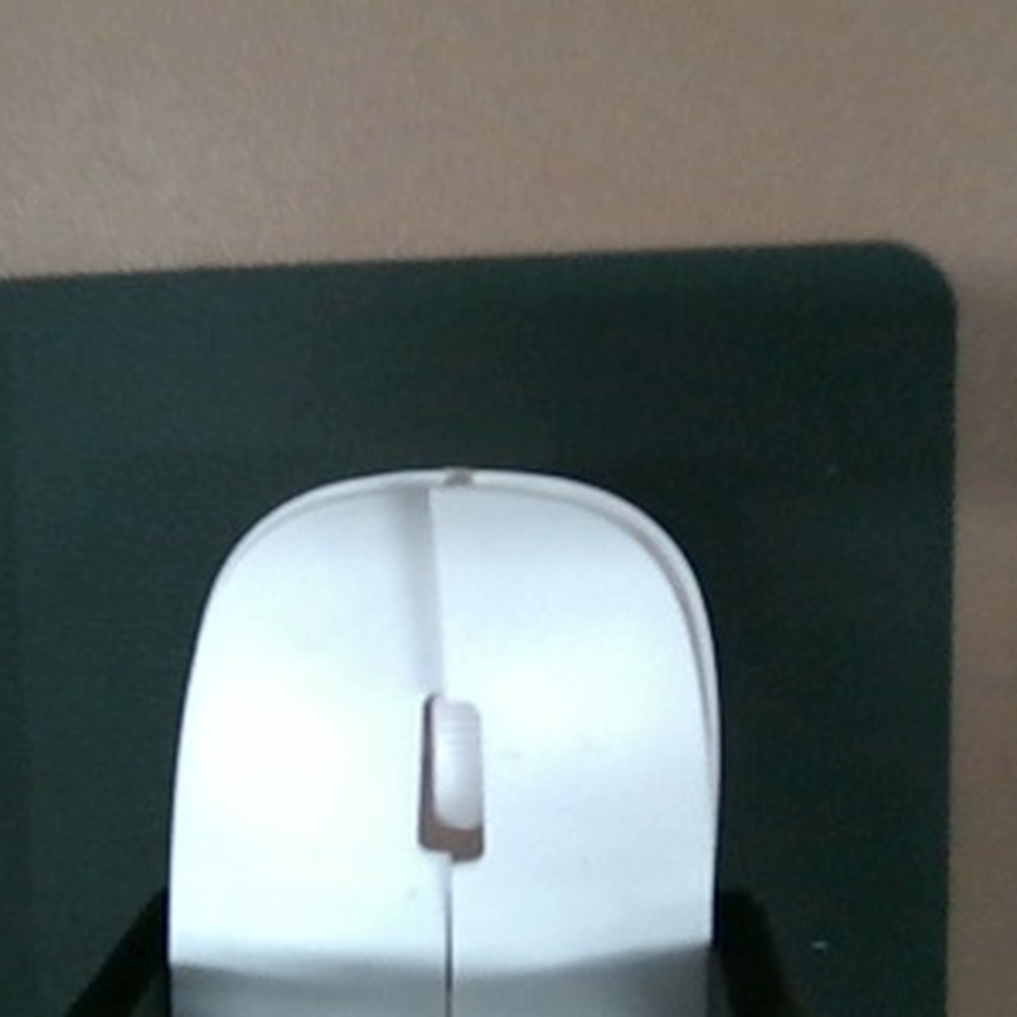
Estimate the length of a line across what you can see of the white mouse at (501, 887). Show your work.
Real size: about 5.8 cm
Edge pixels: (171, 887), (712, 887)
Size in pixels = 712 - 171 = 541 px
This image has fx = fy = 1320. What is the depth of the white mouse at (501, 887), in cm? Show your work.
Distance from the camera = focal length * real size / size in pixels = 1320 * 5.8 / 541 = 14.2 cm
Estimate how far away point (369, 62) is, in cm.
18.6
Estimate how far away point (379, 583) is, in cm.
13.9
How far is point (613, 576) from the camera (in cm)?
14.1
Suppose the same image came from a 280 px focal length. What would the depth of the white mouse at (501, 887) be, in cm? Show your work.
Distance from the camera = focal length * real size / size in pixels = 280 * 5.8 / 541 = 3.0 cm
